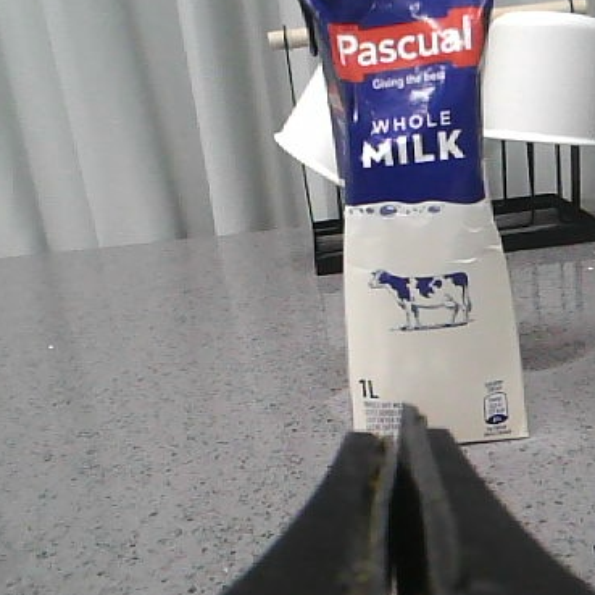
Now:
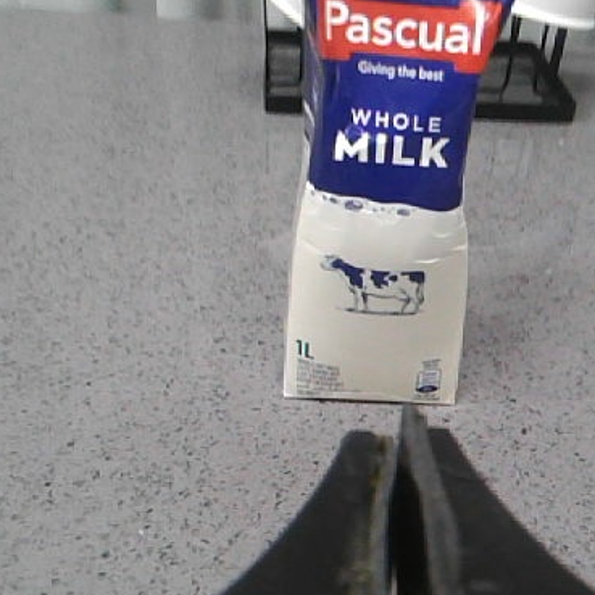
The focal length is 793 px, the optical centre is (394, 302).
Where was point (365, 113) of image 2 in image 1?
[384, 122]
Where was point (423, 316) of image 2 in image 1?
[474, 326]
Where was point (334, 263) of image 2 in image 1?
[381, 278]
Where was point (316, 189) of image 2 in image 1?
[354, 206]
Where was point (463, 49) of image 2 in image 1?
[457, 47]
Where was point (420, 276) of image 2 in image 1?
[462, 278]
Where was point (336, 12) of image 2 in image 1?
[346, 44]
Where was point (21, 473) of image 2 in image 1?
[106, 540]
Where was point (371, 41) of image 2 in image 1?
[379, 61]
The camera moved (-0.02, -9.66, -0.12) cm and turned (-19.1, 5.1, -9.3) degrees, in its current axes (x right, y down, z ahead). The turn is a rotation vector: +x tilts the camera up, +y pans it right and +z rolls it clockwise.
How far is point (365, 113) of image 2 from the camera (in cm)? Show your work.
Same point in image 1: (384, 122)
Lens distortion: small
Without the rotation = (384, 122) rotated by (19.1, -5.1, 9.3) degrees = (364, -197)
Shift in y = -197 − 113 = -310 px
Pixels from centre = -197 − 302 = -499 px
Depth = (focal length × move down − pixels from centre × move ahead) / shift = (793 × (-9.66) − (-499) × (-0.12)) / (-310) = (-7660.38 − 59.88) / (-310) = -7720.26 / (-310) = 24.9 cm
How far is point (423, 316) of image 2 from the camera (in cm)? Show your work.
Same point in image 1: (474, 326)
Lens distortion: small
Without the rotation = (474, 326) rotated by (19.1, -5.1, 9.3) degrees = (422, 63)
Shift in y = 63 − 316 = -253 px
Pixels from centre = 63 − 302 = -239 px
Depth = (focal length × move down − pixels from centre × move ahead) / shift = (793 × (-9.66) − (-239) × (-0.12)) / (-253) = (-7660.38 − 28.68) / (-253) = -7689.06 / (-253) = 30.4 cm
